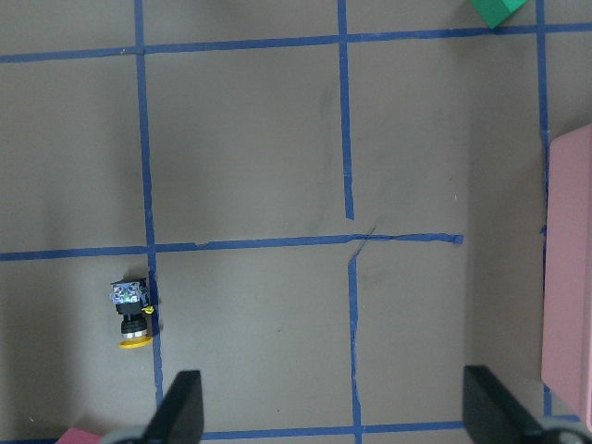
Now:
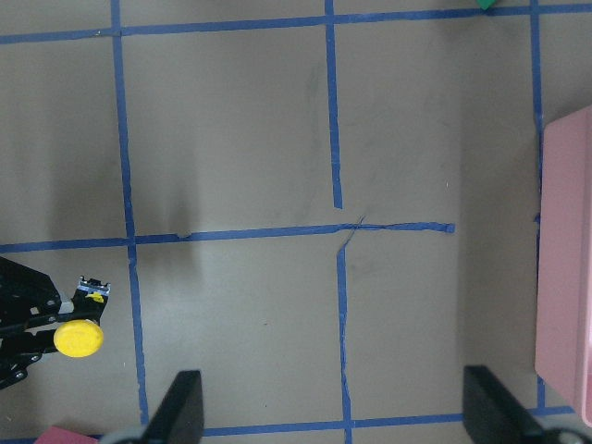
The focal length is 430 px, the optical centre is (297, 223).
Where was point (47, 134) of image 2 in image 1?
[73, 147]
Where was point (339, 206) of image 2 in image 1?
[351, 217]
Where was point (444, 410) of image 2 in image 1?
[453, 416]
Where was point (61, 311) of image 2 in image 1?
moved
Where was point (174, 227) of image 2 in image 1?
[192, 235]
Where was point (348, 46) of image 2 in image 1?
[360, 64]
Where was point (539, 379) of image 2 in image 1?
[546, 388]
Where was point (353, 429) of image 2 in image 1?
[363, 435]
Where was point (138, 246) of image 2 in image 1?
[157, 254]
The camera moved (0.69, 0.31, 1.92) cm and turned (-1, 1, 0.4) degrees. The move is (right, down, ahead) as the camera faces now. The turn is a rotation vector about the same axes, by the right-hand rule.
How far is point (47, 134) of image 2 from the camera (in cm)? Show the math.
Match in image 1: (73, 147)
Lens distortion: small
Without the rotation = (73, 147) rotated by (1, -1, -0.4) degrees = (62, 140)
Shift in x = 62 − 47 = 15 px
Pixels from centre = 62 − 297 = -235 px
Depth = (focal length × move right − pixels from centre × move ahead) ÷ shift = (430 × 0.69 − (-235) × 1.92) ÷ 15 = (296.7 − (-451.2)) ÷ 15 = 747.9 ÷ 15 = 49.9 cm
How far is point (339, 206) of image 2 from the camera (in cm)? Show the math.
Match in image 1: (351, 217)
Lens distortion: small
Without the rotation = (351, 217) rotated by (1, -1, -0.4) degrees = (343, 209)
Shift in x = 343 − 339 = 4 px, too small to triangulate
Depth by eye ≈ 50.3 cm
